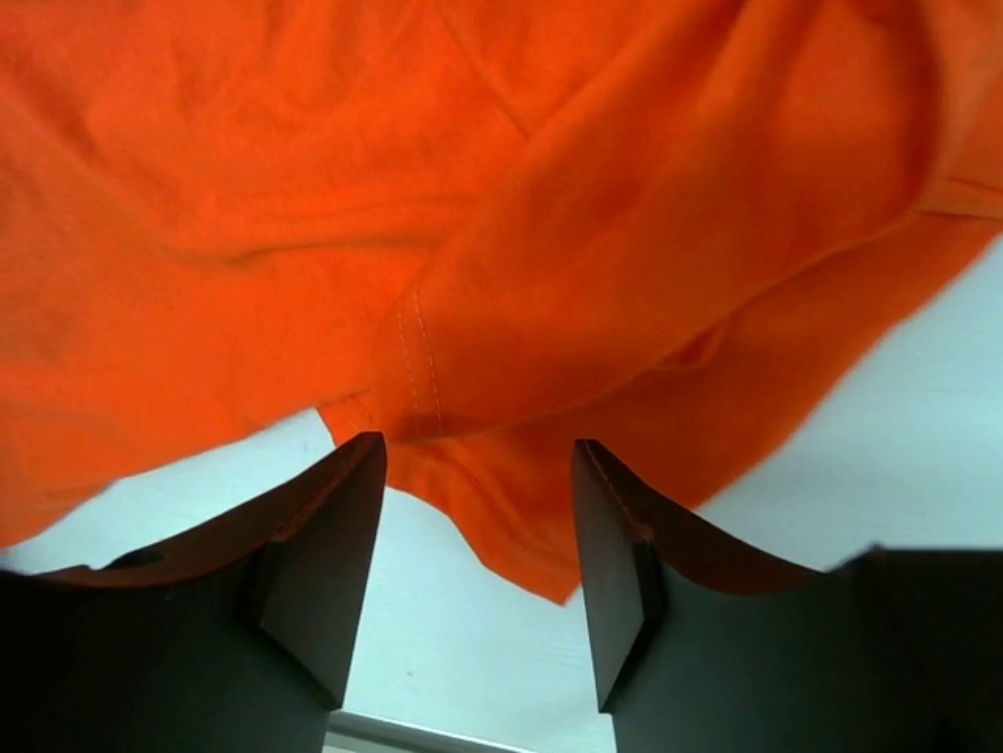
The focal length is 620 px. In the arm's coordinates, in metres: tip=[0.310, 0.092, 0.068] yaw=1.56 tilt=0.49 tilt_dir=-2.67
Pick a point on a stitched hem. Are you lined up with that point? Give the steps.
Stitched hem: at (419, 378)
Spot straight below the gripper: (511, 388)
Gap right in the image: about -0.029 m
Gap up in the image: about 0.000 m
Image right, in the arm's axes = (cos(yaw), sin(yaw)) = (cos(1.56), sin(1.56)) = (0.011, 1.000)
Image up, in the arm's axes = (-sin(yaw), cos(yaw)) = (-1.000, 0.011)
Move = gap right * image right + gap up * image up = -0.029 * (0.011, 1.000) + 0.000 * (-1.000, 0.011) = (0.000, -0.029) m
Target = tip + move = (0.310, 0.092) + (0.000, -0.029) = (0.310, 0.063) m
Distance to move = sqrt(0.000^2 + (-0.029)^2) = 0.029 m
Lined up (within 0.02 m)? 0.029 >= 0.02, so no
